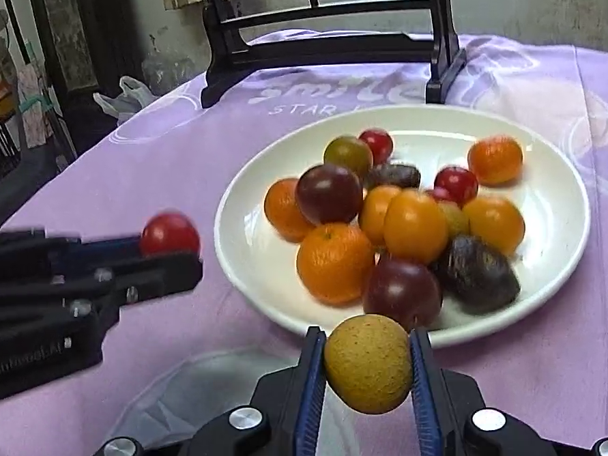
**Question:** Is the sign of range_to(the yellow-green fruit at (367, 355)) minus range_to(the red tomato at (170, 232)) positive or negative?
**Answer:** negative

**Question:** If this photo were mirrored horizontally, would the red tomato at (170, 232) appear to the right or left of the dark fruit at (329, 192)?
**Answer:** right

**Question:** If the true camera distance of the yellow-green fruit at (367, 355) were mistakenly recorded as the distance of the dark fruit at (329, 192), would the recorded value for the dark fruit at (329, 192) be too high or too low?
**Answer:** too low

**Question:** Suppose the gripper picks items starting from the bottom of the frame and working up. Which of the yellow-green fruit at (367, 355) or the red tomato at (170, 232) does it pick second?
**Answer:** the red tomato

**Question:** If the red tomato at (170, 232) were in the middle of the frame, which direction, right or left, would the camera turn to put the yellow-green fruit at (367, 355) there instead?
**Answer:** right

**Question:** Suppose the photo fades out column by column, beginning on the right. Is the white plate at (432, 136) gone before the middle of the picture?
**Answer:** yes

